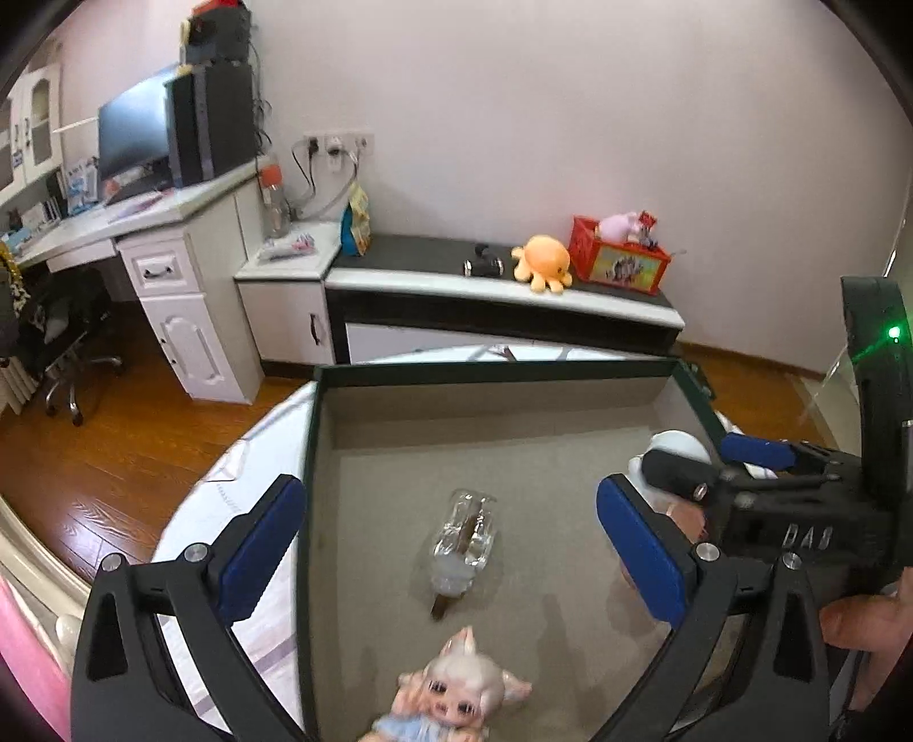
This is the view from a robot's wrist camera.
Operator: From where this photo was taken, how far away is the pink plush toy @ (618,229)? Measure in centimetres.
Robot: 99.8 cm or so.
